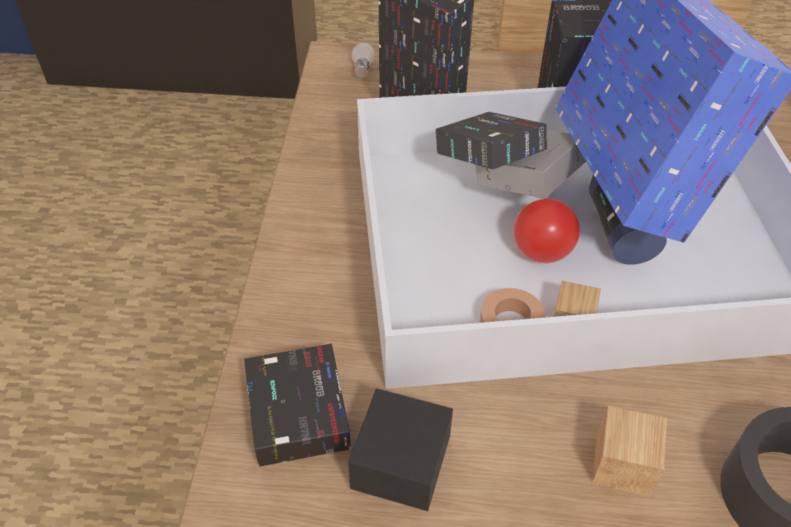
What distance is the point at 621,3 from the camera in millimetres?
754

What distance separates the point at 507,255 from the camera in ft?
2.610

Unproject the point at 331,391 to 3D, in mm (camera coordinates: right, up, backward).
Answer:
(-51, -103, -662)

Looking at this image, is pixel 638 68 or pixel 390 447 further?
pixel 638 68

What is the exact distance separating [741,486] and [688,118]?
10.79 inches

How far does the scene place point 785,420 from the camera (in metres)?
0.626

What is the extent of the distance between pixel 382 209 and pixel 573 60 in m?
0.249

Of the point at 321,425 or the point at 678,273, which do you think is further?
the point at 678,273

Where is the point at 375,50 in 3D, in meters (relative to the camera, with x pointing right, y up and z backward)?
(-0.025, 0.265, -1.024)

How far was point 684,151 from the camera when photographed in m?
0.628

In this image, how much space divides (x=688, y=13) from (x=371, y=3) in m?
2.321

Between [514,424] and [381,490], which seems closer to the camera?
[381,490]

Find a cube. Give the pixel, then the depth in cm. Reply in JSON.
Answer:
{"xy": [629, 451], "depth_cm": 61.2}

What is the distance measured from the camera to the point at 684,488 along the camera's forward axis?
64.0 cm

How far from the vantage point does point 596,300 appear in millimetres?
716

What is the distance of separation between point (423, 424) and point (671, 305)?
280 mm

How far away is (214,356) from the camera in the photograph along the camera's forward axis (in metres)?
1.866

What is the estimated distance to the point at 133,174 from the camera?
7.425ft
